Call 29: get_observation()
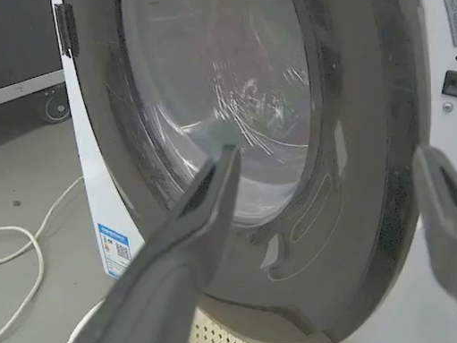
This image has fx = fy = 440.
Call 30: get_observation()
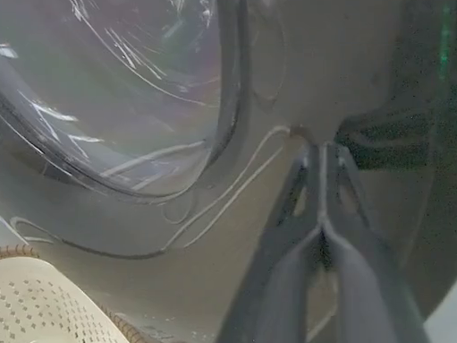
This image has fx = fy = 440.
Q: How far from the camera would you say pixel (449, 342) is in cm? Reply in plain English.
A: Close to 17.1 centimetres.
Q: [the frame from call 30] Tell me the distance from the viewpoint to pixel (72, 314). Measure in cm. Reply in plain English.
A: Roughly 54.3 centimetres from the viewpoint.
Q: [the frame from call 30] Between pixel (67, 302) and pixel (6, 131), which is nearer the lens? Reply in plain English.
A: Going with pixel (6, 131).
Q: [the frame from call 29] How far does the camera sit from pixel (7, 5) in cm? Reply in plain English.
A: I'd say 117.9 centimetres.
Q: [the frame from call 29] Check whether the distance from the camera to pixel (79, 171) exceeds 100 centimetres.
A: Yes
